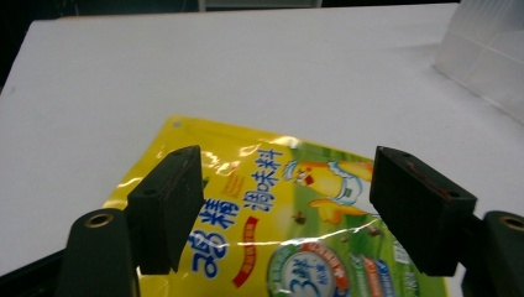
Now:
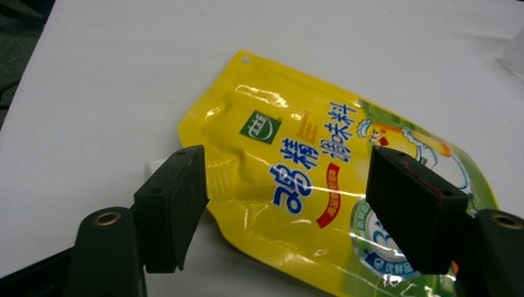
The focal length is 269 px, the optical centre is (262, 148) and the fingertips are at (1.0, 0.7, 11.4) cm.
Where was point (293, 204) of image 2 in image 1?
[210, 268]
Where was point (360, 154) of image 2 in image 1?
[284, 198]
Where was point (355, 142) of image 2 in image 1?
[280, 187]
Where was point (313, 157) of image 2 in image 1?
[232, 214]
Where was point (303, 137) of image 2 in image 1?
[227, 194]
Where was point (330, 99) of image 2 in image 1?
[258, 146]
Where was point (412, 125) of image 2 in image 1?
[343, 154]
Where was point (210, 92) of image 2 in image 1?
[139, 164]
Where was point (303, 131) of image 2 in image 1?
[229, 187]
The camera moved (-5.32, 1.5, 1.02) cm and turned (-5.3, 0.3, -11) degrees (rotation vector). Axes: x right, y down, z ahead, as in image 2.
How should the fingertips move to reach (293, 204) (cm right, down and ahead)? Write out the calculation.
Same point in image 1: (210, 268)
Lens distortion: small
With the camera's turn undone = (210, 268) rotated by (5.3, -0.3, 11) degrees = (191, 228)
Disparity in x = 191 - 293 = -102 px
Pixels from centre = 191 - 262 = -71 px
Depth = (focal length · move right - pixels from centre · move ahead) / disparity = (269 · (-5.32) - (-71) · 1.02) / (-102) = (-1431.08 - (-72.42)) / (-102) = -1358.66 / (-102) = 13.3 cm
Right of the camera = (x - centre x) · depth / focal length = (293 - 262) · 13.3 / 269 = 1.5 cm
Down from the camera = (y - centre y) · depth / focal length = (204 - 148) · 13.3 / 269 = 2.8 cm
From the fingertips = (right, down, depth) - fingertips = (1.5, 2.8, 13.3) - (1.0, 0.7, 11.4) = (0.5, 2.1, 1.9) cm
If I closed now, would that point be between the fingertips? no
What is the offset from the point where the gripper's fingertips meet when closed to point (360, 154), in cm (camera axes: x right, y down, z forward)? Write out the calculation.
Same point in image 1: (284, 198)
Lens distortion: small
With the camera's turn undone = (284, 198) rotated by (5.3, -0.3, 11) degrees = (275, 176)
Disparity in x = 275 - 360 = -85 px
Pixels from centre = 275 - 262 = 13 px
Depth = (focal length · move right - pixels from centre · move ahead) / disparity = (269 · (-5.32) - 13 · 1.02) / (-85) = (-1431.08 - 13.26) / (-85) = -1444.34 / (-85) = 17.0 cm
Right of the camera = (x - centre x) · depth / focal length = (360 - 262) · 17.0 / 269 = 6.2 cm
Down from the camera = (y - centre y) · depth / focal length = (154 - 148) · 17.0 / 269 = 0.4 cm
From the fingertips = (right, down, depth) - fingertips = (6.2, 0.4, 17.0) - (1.0, 0.7, 11.4) = (5.2, -0.3, 5.6) cm
If I closed now, would that point be between the fingertips? no
